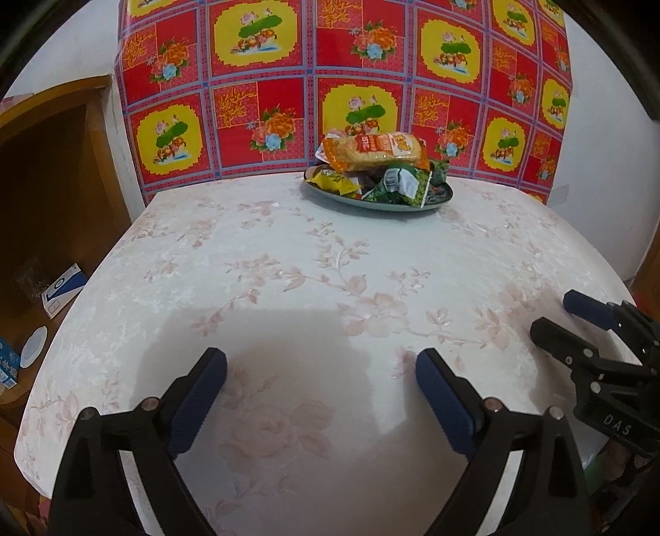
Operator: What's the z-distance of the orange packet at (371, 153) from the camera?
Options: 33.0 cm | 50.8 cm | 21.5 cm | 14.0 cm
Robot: 21.5 cm
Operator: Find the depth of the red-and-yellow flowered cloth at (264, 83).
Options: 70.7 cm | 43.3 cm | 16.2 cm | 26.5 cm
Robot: 26.5 cm
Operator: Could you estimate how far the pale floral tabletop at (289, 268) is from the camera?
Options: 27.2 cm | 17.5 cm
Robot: 17.5 cm
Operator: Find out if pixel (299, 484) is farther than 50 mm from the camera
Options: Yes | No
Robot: Yes
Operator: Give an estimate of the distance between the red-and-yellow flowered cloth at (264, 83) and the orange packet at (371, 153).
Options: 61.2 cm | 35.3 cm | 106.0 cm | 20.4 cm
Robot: 20.4 cm
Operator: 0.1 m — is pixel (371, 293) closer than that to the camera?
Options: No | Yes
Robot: No
